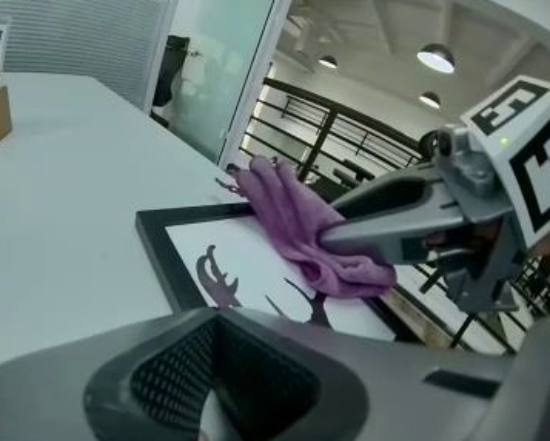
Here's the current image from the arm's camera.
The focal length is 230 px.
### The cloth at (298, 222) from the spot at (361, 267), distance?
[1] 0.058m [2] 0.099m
[1]

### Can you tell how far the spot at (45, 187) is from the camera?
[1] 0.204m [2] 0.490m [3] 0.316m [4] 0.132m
[4]

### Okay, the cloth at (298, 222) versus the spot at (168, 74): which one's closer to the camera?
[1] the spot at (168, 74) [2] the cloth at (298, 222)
[2]

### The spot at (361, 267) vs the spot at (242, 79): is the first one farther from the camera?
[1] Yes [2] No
[2]

